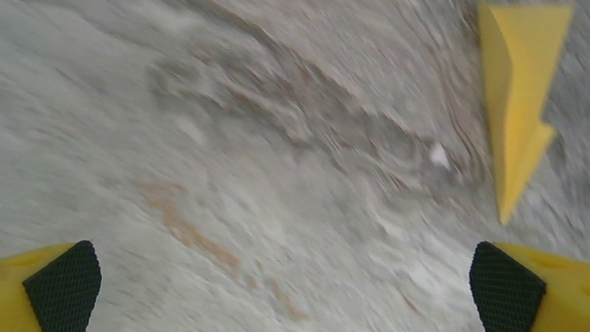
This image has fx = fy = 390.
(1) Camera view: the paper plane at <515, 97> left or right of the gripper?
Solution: right
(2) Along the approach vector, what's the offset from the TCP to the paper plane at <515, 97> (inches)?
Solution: 9.2
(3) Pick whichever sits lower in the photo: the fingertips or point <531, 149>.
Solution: the fingertips
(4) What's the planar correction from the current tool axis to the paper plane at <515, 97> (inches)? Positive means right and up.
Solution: (7.7, -2.1)
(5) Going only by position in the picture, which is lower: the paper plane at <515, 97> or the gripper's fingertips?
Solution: the gripper's fingertips
